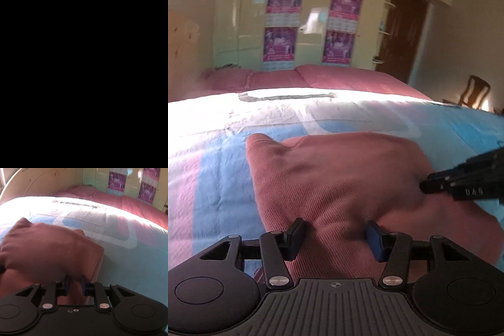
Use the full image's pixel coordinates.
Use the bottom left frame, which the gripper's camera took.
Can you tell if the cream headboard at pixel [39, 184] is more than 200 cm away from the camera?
no
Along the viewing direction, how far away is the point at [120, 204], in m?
The z-distance from the camera to the point at [120, 204] is 1.080 m.
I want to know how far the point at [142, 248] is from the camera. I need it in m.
The range from the camera to the point at [142, 248] is 0.230 m.
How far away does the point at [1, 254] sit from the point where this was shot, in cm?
Seen from the camera, the point at [1, 254] lies at a depth of 13.2 cm.
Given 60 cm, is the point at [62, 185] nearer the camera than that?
no
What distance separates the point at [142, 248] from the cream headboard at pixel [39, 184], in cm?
The direct distance between the point at [142, 248] and the cream headboard at pixel [39, 184] works out to 112.4 cm.
